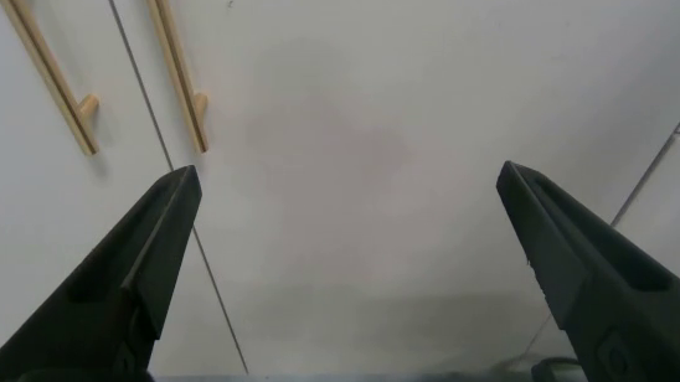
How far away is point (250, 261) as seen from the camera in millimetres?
404

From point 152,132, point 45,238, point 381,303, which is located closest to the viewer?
point 152,132

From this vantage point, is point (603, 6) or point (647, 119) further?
point (647, 119)

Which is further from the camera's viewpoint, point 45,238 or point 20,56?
point 45,238

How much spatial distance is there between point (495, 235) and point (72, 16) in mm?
375

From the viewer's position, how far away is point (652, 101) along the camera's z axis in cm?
29.4

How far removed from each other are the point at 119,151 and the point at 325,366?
0.440 metres

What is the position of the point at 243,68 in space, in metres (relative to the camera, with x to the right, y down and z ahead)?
(-0.062, -0.079, 0.258)

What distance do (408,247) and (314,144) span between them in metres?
0.157

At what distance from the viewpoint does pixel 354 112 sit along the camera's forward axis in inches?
11.26

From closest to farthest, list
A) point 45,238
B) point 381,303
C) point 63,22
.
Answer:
point 63,22, point 45,238, point 381,303

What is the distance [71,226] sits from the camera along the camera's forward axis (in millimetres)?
354

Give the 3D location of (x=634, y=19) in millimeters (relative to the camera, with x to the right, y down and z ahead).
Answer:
(179, -105, 251)

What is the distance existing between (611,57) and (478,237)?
0.610 ft

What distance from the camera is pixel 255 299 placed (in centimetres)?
45.6

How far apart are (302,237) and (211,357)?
300mm

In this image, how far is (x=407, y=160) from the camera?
0.320 meters

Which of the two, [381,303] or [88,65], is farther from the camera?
[381,303]

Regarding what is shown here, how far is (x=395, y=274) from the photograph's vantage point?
0.431m

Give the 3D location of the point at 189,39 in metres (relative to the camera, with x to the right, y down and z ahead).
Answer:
(-0.092, -0.093, 0.242)

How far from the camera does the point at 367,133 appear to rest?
300mm

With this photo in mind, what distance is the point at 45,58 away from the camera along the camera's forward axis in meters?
0.229

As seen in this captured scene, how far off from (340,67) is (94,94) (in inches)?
6.58
